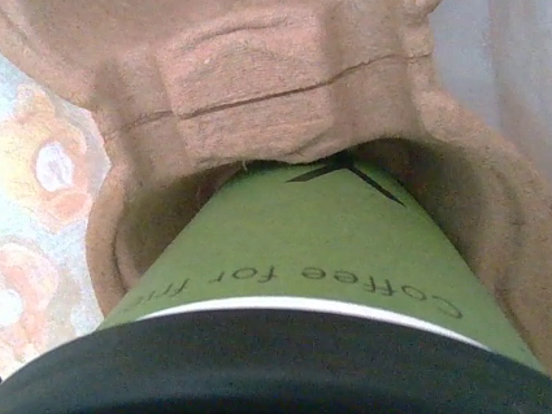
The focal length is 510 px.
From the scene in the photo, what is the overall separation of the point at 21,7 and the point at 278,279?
99mm

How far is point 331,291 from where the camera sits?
0.07 metres

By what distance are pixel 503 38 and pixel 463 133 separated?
1.18 inches

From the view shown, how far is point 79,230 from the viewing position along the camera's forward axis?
174mm

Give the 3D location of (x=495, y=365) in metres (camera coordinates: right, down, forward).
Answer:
(0.024, 0.017, 0.057)

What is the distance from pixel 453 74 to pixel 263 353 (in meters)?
0.11

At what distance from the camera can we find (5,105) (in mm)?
158

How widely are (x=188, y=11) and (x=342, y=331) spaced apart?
0.351 feet

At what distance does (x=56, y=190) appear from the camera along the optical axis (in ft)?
0.55

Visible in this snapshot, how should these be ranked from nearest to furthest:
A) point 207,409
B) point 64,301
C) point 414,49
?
point 207,409
point 414,49
point 64,301

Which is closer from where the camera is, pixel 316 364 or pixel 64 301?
pixel 316 364

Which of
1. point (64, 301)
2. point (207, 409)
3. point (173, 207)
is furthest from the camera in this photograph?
point (64, 301)

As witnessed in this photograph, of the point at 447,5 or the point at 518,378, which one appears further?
the point at 447,5

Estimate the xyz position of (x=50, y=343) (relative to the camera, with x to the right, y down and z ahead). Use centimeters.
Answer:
(-9.1, 5.5, 19.9)

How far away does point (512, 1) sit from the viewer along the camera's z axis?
0.13 m

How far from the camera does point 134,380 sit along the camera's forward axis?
0.180 feet

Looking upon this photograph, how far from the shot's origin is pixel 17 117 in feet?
0.52

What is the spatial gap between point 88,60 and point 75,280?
0.09 m

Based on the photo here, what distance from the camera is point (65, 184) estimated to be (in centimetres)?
16.7

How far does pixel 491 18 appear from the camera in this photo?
131 millimetres

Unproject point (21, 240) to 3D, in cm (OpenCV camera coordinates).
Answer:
(-9.2, 1.2, 18.0)

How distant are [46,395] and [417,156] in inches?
4.69

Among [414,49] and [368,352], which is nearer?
[368,352]
